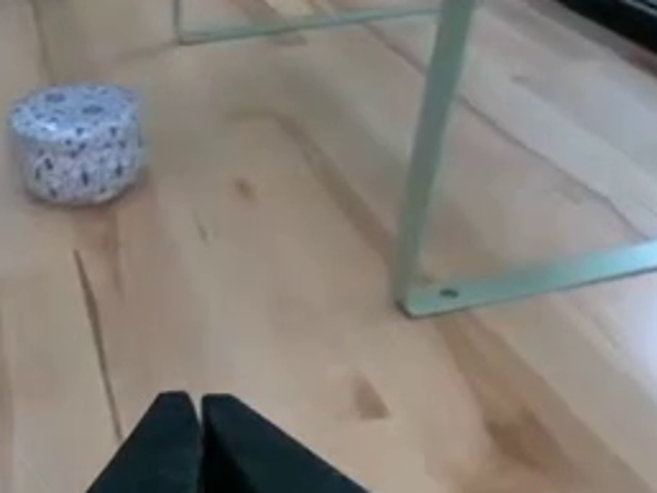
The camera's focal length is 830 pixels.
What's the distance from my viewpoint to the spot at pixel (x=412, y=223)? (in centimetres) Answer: 30.7 cm.
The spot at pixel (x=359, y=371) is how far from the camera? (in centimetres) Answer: 29.6 cm.
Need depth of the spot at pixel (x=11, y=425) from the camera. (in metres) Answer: 0.256 m.
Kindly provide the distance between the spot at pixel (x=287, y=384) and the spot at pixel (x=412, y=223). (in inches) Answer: 2.8 in.
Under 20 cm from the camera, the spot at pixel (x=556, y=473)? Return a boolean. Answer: False
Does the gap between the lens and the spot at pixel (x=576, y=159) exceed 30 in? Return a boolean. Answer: False
